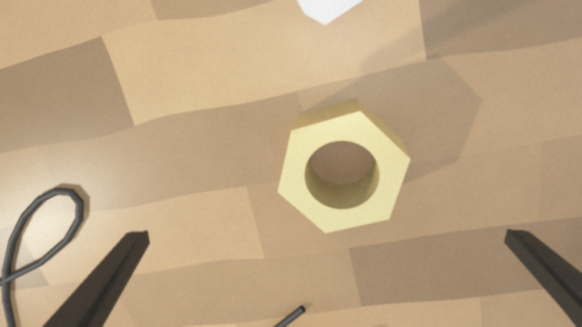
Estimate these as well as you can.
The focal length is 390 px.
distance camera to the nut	13.9 centimeters
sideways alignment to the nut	right 1.2 centimeters
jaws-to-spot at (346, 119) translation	right 0.7 centimeters / up 2.5 centimeters / forward 2.6 centimeters
